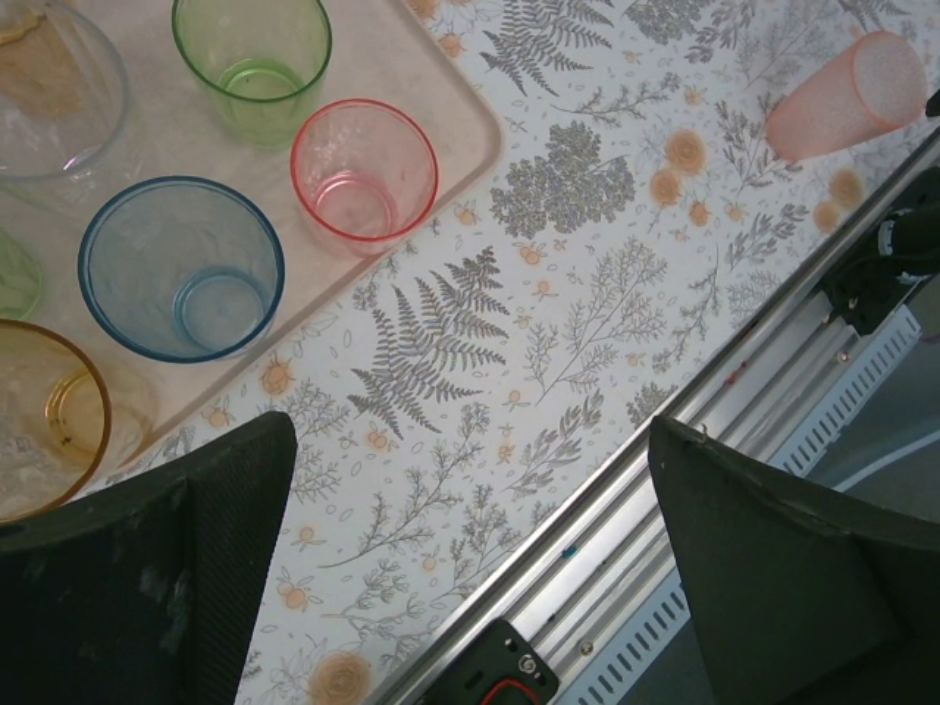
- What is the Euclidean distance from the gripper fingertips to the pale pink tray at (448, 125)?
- The distance from the fingertips to the pale pink tray at (448, 125) is 34.7 cm.
